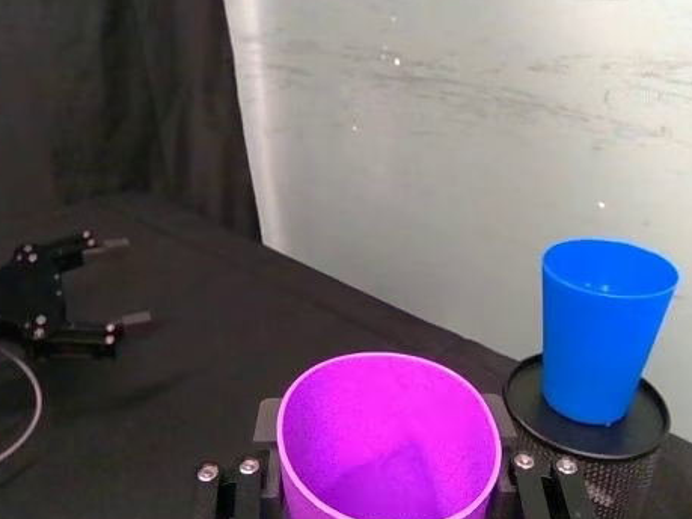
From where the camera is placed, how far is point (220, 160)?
104.4cm

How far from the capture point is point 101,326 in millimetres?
391

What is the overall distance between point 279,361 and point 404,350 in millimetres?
109

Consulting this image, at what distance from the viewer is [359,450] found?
0.562 feet

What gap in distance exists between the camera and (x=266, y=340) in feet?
1.799

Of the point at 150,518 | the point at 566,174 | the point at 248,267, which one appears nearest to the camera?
the point at 150,518

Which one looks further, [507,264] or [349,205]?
[349,205]

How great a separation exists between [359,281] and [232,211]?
0.264 metres

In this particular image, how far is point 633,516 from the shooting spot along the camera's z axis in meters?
0.317

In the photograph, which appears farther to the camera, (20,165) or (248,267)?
(20,165)

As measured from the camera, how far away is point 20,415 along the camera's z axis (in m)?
0.459

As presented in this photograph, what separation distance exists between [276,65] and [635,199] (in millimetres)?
633

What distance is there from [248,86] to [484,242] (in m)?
0.539

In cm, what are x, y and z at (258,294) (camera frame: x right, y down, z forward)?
(-9.1, 3.6, 62.1)

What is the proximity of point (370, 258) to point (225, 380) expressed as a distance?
56.6 centimetres

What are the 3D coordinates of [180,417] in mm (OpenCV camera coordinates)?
(-127, 120, 459)

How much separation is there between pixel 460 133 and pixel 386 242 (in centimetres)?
24.7

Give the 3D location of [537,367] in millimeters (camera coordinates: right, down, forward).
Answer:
(112, 63, 353)

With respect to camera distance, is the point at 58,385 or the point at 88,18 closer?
the point at 58,385

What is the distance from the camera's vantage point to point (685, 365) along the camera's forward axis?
0.716 meters

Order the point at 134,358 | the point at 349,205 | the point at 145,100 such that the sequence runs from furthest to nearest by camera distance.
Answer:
the point at 349,205, the point at 145,100, the point at 134,358

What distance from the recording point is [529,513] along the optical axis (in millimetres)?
131

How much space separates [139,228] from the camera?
30.56 inches
